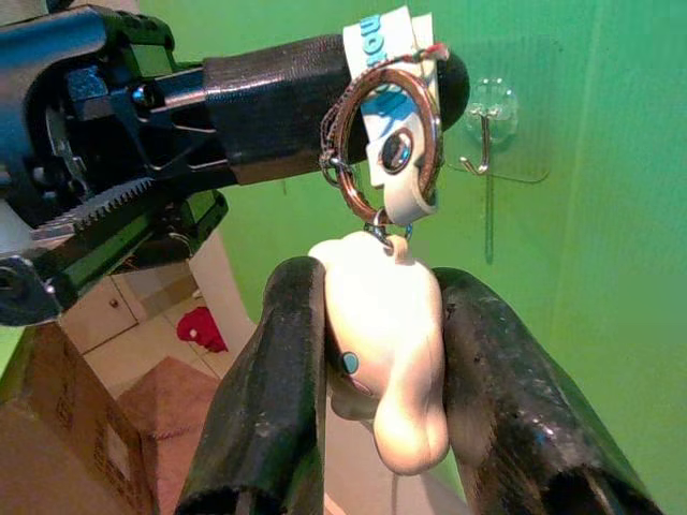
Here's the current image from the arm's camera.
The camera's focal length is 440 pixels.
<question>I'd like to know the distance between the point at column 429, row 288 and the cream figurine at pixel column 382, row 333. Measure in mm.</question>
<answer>About 13 mm.</answer>
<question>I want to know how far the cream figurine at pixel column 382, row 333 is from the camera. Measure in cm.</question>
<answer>Close to 7.7 cm.</answer>
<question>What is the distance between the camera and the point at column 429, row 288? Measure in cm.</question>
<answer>About 8.1 cm.</answer>
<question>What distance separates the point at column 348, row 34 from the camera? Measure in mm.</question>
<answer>Approximately 85 mm.</answer>
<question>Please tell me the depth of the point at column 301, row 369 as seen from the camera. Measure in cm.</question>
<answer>Roughly 6.4 cm from the viewpoint.</answer>
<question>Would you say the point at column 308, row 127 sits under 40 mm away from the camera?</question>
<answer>no</answer>
